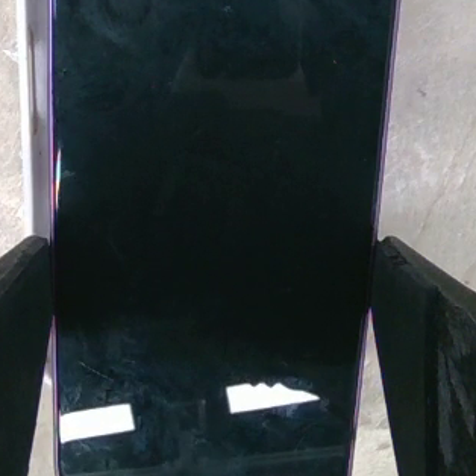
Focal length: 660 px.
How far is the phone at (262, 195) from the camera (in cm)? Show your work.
True size ≈ 7.0 cm
Opposite edges: (52, 184), (376, 202)
Size in pixels = √((376 − 52)² + (202 − 184)²) = 324 px
Depth = focal length × true size / size in pixels = 660 × 7.0 / 324 = 14.3 cm
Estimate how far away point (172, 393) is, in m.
0.151
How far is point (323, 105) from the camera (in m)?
0.139
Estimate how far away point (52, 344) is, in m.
0.150
